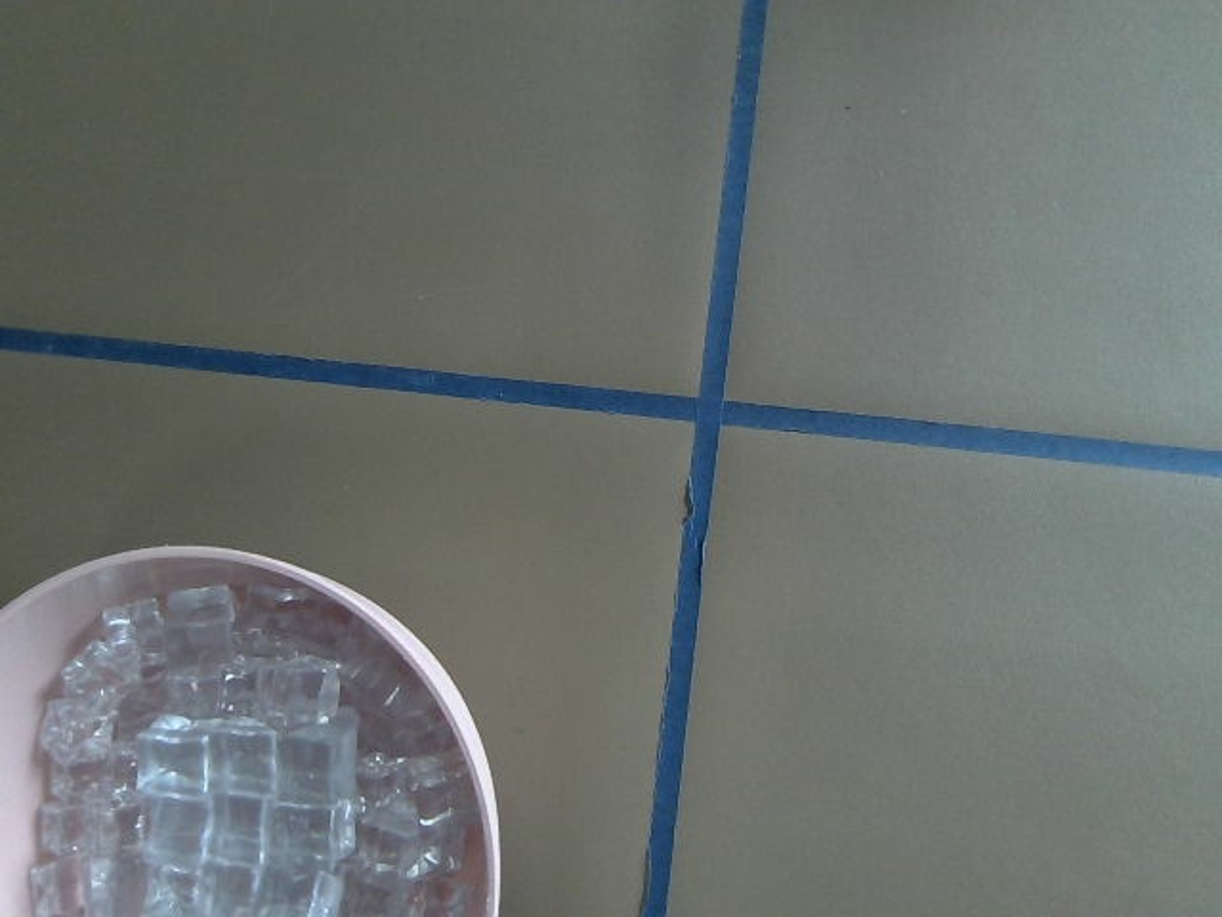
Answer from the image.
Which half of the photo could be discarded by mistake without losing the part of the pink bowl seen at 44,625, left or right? right
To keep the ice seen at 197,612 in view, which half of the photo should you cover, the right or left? right
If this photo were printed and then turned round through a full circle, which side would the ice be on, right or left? left
